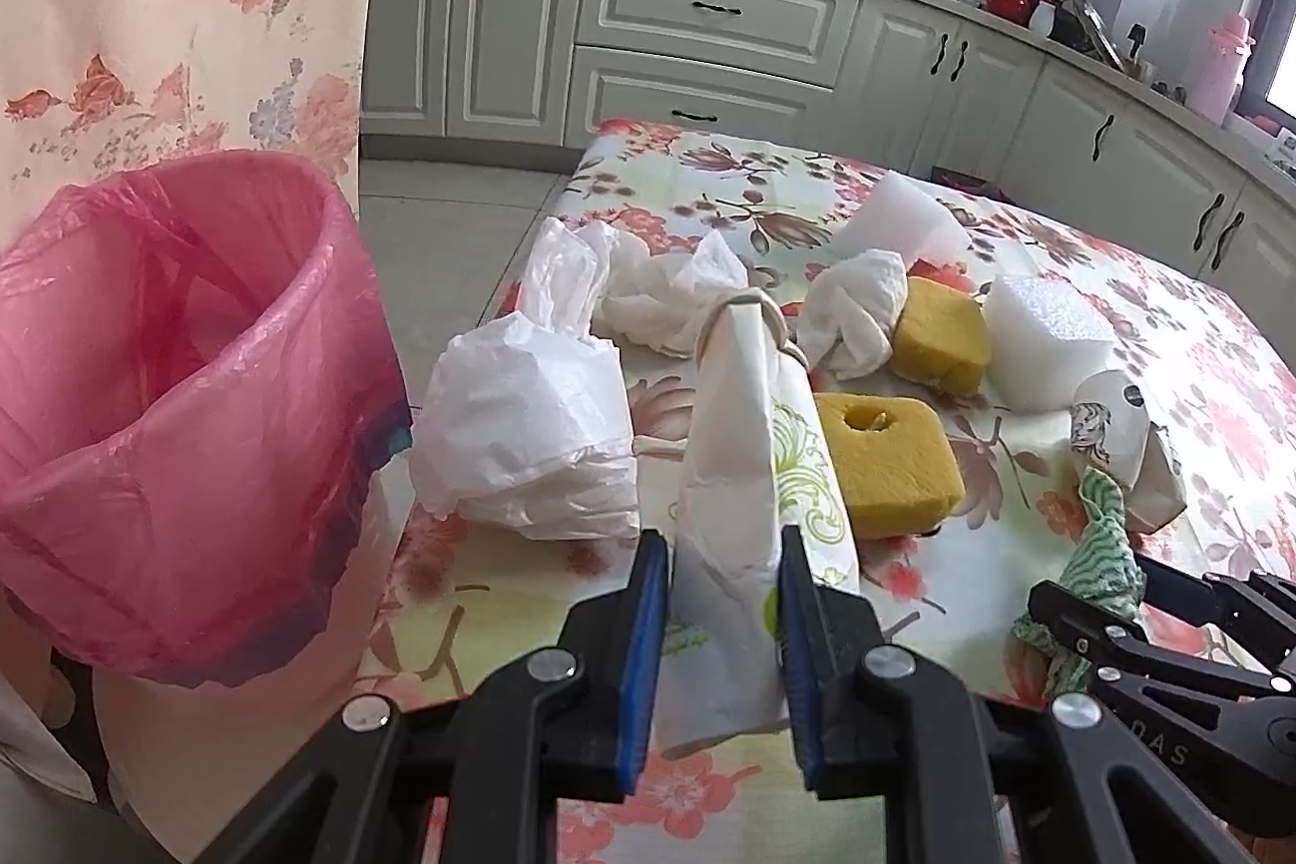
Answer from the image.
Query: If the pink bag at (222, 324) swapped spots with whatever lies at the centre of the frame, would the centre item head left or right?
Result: left
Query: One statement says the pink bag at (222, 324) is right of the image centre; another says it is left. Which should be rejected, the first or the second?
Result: the first
